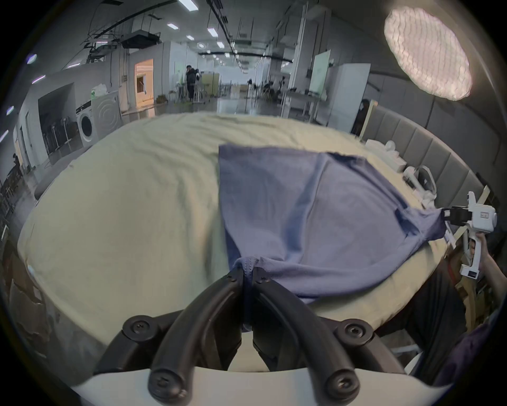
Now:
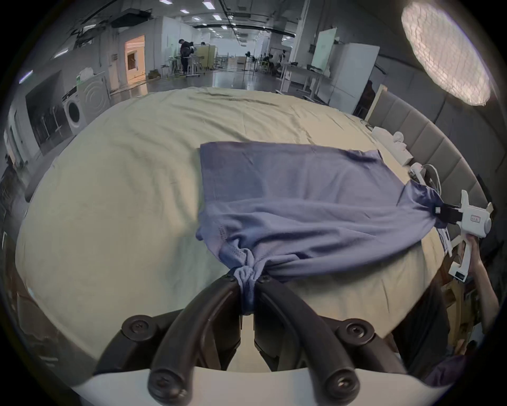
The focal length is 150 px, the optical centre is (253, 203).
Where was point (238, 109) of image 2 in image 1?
[244, 130]
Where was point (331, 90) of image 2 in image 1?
[329, 113]
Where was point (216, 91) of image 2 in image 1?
[224, 115]
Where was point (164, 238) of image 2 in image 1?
[188, 213]
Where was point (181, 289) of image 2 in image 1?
[201, 251]
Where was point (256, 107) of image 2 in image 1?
[260, 129]
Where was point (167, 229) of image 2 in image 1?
[191, 207]
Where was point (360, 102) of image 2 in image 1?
[356, 122]
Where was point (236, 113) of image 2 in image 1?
[243, 133]
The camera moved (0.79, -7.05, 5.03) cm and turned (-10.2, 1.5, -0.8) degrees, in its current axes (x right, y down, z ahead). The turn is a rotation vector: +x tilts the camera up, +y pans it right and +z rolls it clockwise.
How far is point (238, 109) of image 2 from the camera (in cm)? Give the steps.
In image 1: (244, 130)
Lens distortion: too large to triangulate
Depth: about 45.1 cm
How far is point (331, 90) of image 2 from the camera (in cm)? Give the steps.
In image 1: (329, 113)
Lens distortion: too large to triangulate
Depth: about 252.6 cm
